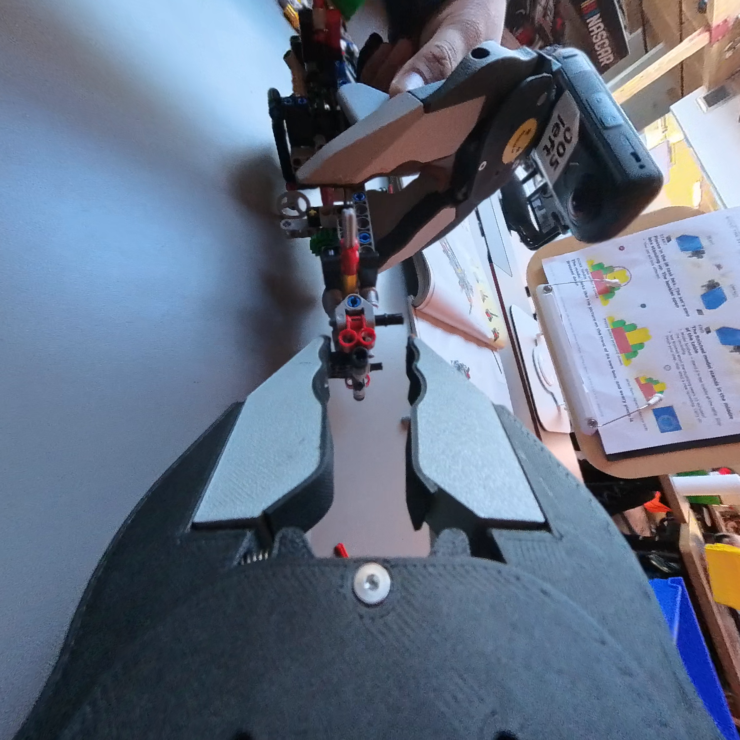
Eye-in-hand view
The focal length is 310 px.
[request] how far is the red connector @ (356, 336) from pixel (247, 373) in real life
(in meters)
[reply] The distance is about 0.078 m.
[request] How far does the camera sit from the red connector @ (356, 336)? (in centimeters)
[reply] Estimated at 12.8 cm.
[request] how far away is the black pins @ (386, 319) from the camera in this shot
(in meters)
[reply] 0.136 m, roughly.
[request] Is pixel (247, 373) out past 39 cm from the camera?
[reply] nope
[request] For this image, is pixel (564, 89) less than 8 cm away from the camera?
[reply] nope
